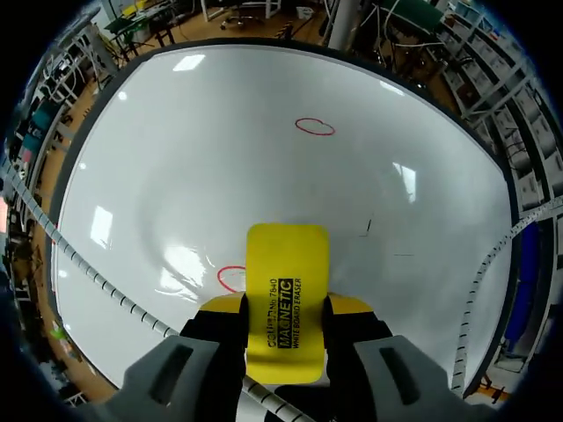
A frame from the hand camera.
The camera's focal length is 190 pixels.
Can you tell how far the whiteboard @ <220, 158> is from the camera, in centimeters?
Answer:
15.8 cm
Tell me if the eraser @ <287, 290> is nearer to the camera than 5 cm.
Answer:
No
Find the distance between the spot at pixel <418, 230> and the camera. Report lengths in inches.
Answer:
6.1 in
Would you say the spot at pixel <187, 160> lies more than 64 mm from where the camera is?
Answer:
Yes
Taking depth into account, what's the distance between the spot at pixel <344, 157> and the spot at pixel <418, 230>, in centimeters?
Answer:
10.7 cm
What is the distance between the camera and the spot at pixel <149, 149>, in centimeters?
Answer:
15.7 cm
